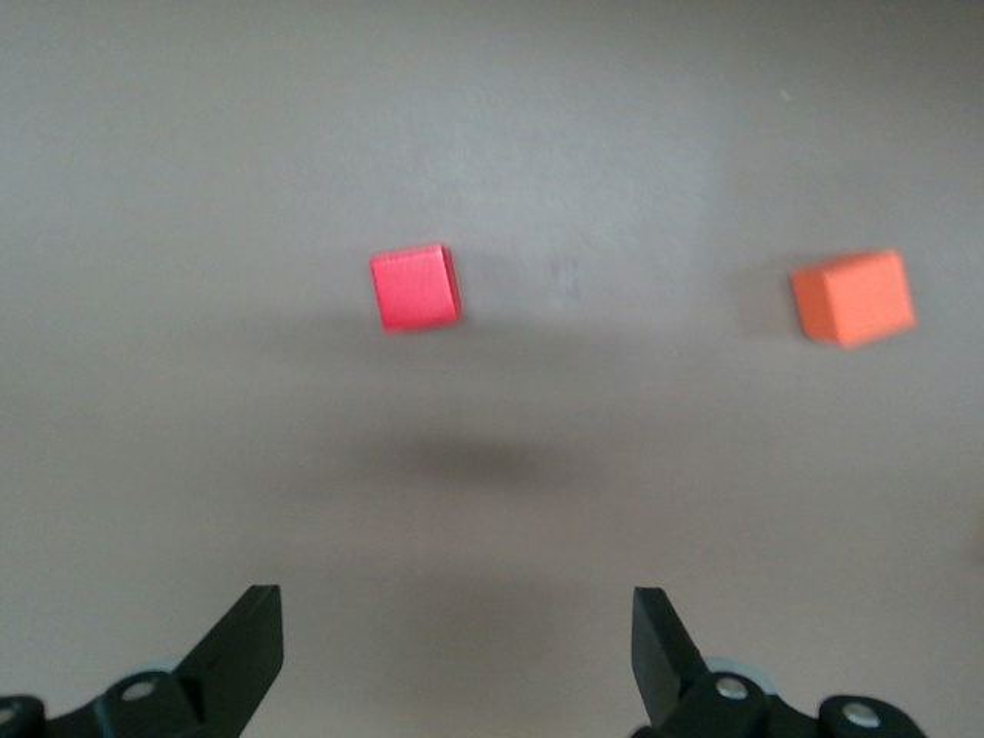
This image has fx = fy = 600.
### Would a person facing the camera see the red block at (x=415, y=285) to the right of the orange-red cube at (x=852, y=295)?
yes

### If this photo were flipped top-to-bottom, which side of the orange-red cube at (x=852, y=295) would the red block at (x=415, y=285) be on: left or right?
left

